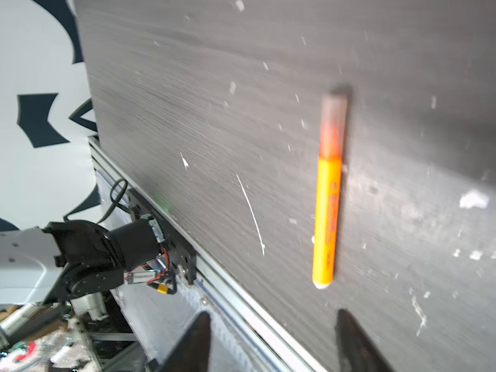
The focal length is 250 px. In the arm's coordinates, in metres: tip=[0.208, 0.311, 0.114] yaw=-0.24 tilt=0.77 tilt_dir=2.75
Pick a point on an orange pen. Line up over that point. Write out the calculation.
Orange pen: at (333, 102)
Going straight down, the gripper lands at: (380, 221)
Error right in the image ~ -0.033 m
Error up in the image ~ 0.066 m
Image right, in the arm's axes = (cos(yaw), sin(yaw)) = (cos(-0.24), sin(-0.24)) = (0.971, -0.238)
Image up, in the arm's axes = (-sin(yaw), cos(yaw)) = (0.238, 0.971)
Move = error right * image right + error up * image up = -0.033 * (0.971, -0.238) + 0.066 * (0.238, 0.971) = (-0.016, 0.072) m
Goal = tip + move = (0.208, 0.311) + (-0.016, 0.072) = (0.192, 0.383) m
Length of the move = sqrt((-0.016)**2 + 0.072**2) = 0.074 m
Lined up before moving (within 0.02 m)? 0.074 >= 0.02, so no
